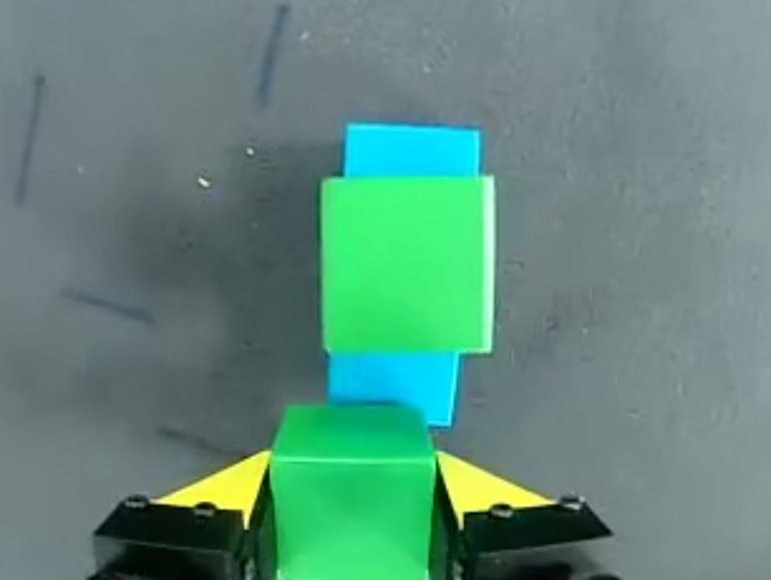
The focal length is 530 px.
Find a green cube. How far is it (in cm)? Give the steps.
Pixel: (409, 245)
Endpoints: (408, 177), (408, 351)
Size in pixels = 351 - 177 = 174 px
Real size: about 3.0 cm
Distance from the camera = focal length * real size / size in pixels = 530 * 3.0 / 174 = 9.1 cm
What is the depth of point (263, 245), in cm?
15.2
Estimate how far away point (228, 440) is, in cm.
15.8
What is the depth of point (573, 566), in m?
0.064
